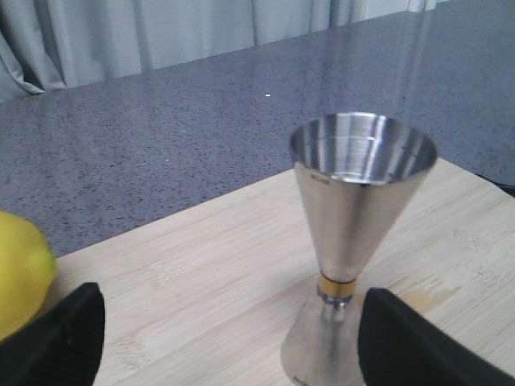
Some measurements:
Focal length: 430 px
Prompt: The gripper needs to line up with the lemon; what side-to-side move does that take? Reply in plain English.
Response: Maybe 0.10 meters to the left.

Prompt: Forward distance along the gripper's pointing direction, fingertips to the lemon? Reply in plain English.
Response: That'd be 0.07 meters.

